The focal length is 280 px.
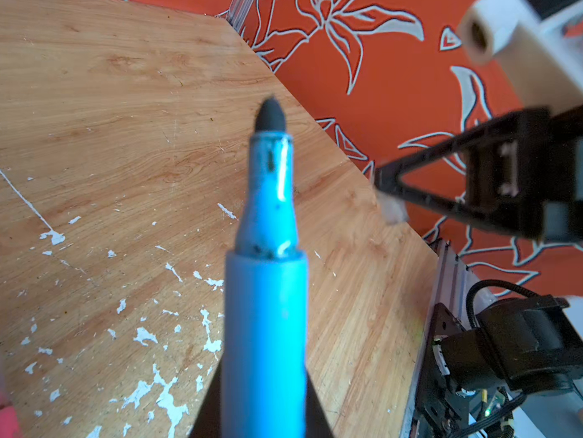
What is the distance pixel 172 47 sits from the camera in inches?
17.91

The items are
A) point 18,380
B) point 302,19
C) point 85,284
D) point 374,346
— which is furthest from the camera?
point 302,19

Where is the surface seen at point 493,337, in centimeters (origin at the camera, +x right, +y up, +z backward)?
(23.1, -12.7, -37.0)

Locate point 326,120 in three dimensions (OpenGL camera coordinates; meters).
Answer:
(0.085, 0.233, -0.716)

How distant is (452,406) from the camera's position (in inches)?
15.39

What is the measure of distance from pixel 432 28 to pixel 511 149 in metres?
0.510

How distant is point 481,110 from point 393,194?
0.502 m

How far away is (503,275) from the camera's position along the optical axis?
669 mm

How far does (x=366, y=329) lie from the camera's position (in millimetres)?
381

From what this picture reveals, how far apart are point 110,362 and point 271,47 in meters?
0.733

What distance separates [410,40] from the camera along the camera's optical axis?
0.577m

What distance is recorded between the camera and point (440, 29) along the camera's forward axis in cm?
55.0

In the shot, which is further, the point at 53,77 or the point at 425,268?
the point at 425,268

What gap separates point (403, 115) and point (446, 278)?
321 mm

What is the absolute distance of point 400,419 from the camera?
33.9 centimetres

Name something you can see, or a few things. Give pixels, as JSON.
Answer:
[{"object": "slim blue plastic felt-tip pen", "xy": [266, 299]}]

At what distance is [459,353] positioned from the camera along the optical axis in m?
0.405

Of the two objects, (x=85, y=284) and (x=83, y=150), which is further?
(x=83, y=150)
